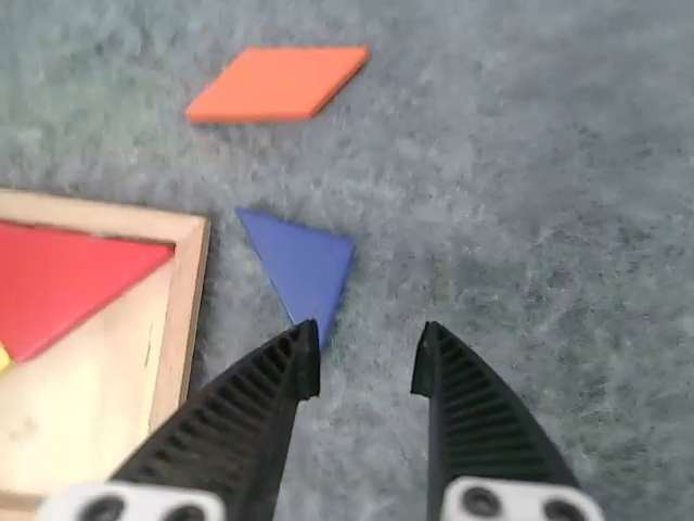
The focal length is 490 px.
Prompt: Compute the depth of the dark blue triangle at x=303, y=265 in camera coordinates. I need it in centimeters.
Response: 18.9 cm

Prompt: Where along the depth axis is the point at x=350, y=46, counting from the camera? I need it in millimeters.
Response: 207 mm

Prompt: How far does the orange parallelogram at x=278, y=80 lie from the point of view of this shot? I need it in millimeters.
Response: 199 mm

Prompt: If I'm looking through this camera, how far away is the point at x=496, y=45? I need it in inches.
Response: 8.2 in

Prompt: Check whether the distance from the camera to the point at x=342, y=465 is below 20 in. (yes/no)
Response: Yes

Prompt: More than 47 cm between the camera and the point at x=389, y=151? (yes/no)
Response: No

